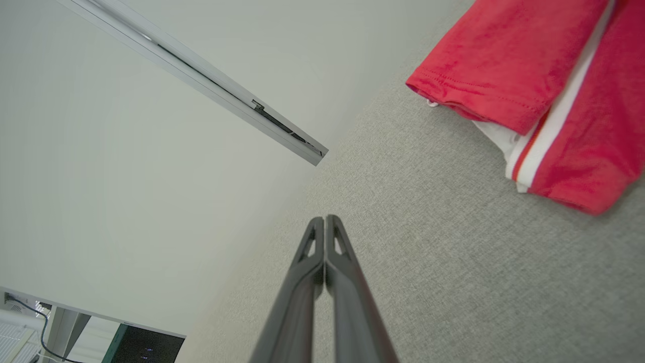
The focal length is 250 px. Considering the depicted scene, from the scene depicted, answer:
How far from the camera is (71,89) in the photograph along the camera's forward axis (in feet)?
1.67

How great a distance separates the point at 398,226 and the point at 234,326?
316 millimetres

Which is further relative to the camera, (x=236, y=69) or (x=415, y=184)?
(x=236, y=69)

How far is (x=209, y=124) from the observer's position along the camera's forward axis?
0.65m

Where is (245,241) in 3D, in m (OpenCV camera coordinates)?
(-0.255, 0.134, 0.831)

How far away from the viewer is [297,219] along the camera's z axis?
1.288ft

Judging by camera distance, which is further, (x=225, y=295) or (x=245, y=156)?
(x=245, y=156)

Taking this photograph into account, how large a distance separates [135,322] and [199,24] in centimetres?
101.8

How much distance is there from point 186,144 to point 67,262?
0.52 m

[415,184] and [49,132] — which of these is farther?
[49,132]

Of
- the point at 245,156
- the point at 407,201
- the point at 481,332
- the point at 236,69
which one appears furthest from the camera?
the point at 245,156

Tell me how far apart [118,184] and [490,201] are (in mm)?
823

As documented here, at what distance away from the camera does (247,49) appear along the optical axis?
0.58 metres

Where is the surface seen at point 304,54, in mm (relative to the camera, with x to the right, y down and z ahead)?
(-42, -352, 594)

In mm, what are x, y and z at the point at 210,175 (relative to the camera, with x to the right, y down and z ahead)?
(-319, -73, 712)

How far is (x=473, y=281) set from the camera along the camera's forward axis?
14.3cm

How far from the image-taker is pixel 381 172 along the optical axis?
265 mm

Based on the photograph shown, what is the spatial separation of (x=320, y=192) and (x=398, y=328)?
0.24 m

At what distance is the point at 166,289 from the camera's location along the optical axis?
2.908 ft

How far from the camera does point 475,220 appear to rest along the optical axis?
0.16m

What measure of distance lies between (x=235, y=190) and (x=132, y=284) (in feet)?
1.73

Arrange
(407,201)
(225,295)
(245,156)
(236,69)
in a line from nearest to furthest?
(407,201) < (225,295) < (236,69) < (245,156)

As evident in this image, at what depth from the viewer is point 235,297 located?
1.478ft
